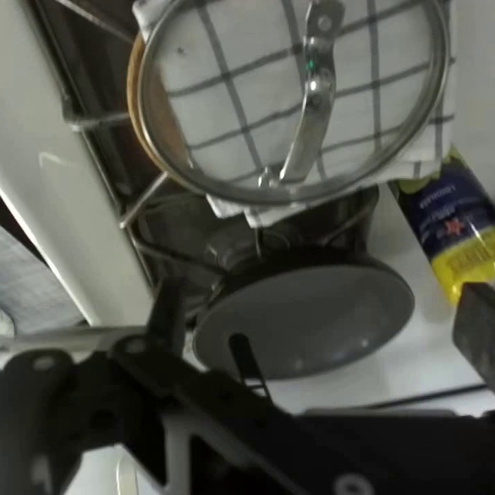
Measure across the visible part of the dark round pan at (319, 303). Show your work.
Physical size ~ 19.2 cm
Opposite edges: (195, 330), (412, 294)
Size in the image = sqrt((412 - 195)**2 + (330 - 294)**2) = 220 px
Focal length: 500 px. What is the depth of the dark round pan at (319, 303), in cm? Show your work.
Distance = focal length * physical size / size in the image = 500 * 19.2 / 220 = 43.6 cm
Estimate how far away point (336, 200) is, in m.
0.432
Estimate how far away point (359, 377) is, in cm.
65.5
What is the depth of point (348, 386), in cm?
65.4
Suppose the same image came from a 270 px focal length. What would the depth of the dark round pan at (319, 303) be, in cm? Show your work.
Distance = focal length * physical size / size in the image = 270 * 19.2 / 220 = 23.6 cm
